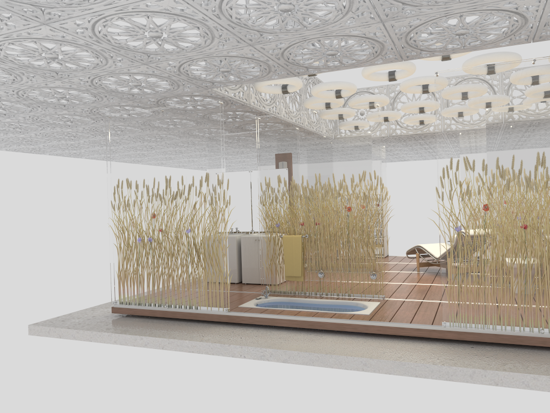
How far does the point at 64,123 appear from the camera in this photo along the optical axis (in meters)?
8.12

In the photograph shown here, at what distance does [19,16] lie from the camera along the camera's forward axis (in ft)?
11.8

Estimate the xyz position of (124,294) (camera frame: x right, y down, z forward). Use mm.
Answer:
(-2043, 1191, 6460)

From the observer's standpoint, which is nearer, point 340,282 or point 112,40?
point 112,40

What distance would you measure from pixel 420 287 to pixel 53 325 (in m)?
5.13

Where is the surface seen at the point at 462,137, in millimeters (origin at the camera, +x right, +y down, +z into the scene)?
(1868, -683, 4753)

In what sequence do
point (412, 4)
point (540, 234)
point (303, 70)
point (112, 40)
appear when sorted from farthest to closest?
point (303, 70) > point (540, 234) > point (112, 40) > point (412, 4)

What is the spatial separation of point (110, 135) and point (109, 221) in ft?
3.86

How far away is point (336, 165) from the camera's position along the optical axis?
6550 mm

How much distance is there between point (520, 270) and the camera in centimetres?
457

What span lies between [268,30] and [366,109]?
2.63m

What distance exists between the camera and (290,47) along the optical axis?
14.8 ft

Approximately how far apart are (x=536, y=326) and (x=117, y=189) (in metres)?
5.19

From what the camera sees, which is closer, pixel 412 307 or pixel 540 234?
pixel 540 234

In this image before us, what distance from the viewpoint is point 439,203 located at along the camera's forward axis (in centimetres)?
485

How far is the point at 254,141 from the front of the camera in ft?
27.6

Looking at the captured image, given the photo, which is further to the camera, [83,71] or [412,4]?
[83,71]

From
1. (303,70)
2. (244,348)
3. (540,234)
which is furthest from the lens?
(303,70)

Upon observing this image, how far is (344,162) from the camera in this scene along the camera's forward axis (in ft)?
21.4

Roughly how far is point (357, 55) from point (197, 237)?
2.89 meters

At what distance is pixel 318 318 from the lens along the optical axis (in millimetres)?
5440

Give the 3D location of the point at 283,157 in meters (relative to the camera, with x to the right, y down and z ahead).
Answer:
(0.12, -0.71, 6.86)

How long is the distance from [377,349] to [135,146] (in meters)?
3.97
